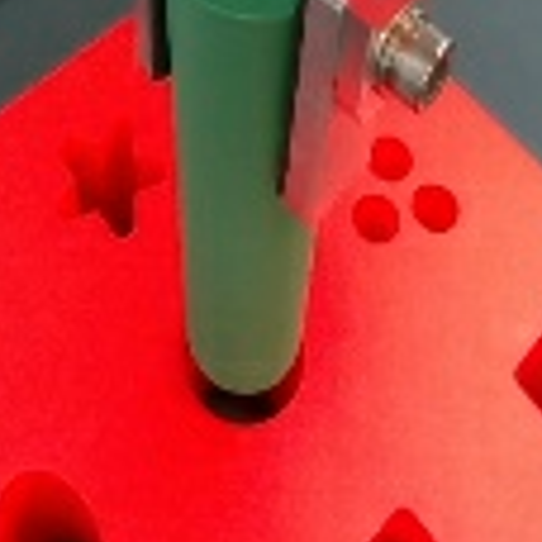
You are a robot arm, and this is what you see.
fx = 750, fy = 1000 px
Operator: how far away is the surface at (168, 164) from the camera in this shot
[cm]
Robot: Roughly 24.7 cm
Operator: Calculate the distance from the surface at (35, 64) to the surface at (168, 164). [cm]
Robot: Roughly 11.2 cm
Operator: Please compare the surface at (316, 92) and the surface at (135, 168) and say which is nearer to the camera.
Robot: The surface at (316, 92)
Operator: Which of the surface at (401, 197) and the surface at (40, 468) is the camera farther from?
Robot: The surface at (401, 197)
